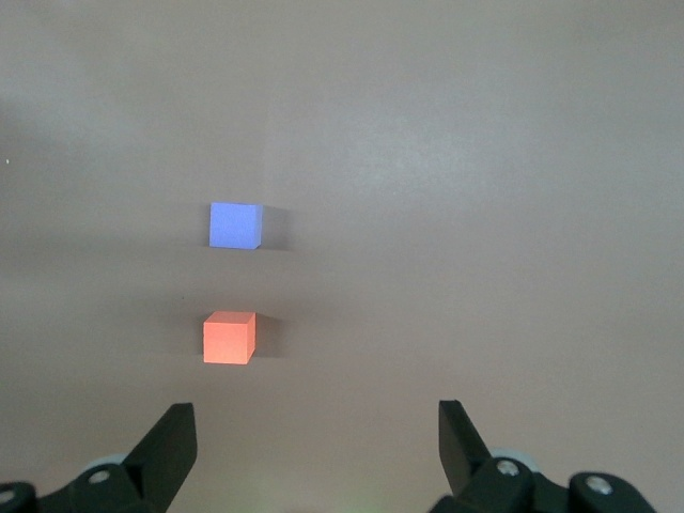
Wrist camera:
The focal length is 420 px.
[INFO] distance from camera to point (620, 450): 0.689 m
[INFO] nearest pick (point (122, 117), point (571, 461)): point (122, 117)
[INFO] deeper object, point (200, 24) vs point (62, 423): point (62, 423)
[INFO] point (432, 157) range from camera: 0.605 m
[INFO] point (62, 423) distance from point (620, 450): 0.921 m
